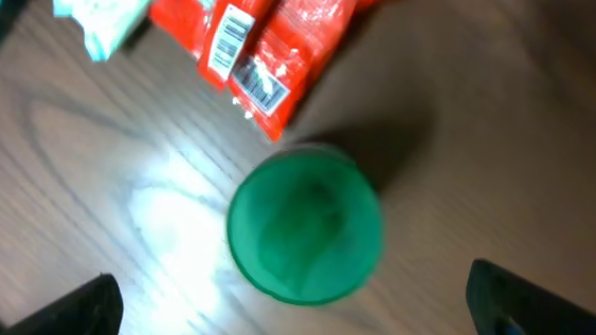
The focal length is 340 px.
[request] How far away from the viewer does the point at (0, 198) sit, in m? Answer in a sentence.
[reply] From the viewpoint of this photo, the point at (0, 198) is 0.245 meters away.
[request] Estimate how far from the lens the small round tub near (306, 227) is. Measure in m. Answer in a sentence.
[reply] Along the camera's viewing axis, the small round tub near (306, 227) is 0.138 meters out.
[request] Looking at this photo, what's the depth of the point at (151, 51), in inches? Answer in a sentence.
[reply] Looking through the camera, the point at (151, 51) is about 8.6 inches away.
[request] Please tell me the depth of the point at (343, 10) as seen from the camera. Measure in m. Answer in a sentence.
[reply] The point at (343, 10) has a depth from the camera of 0.172 meters.
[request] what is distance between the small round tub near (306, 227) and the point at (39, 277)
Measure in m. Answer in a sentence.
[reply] In the real scene, the small round tub near (306, 227) and the point at (39, 277) are separated by 0.237 meters, point to point.
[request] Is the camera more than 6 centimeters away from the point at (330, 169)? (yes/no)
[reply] Yes.
